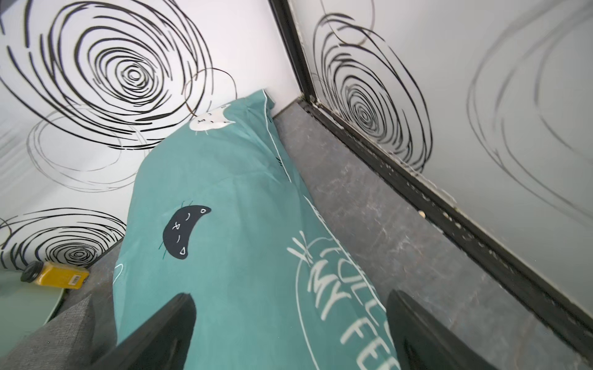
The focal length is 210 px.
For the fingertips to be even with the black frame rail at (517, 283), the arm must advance 5 in.
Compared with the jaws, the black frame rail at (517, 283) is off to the right.
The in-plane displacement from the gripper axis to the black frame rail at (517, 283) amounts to 11 in right and 5 in down.
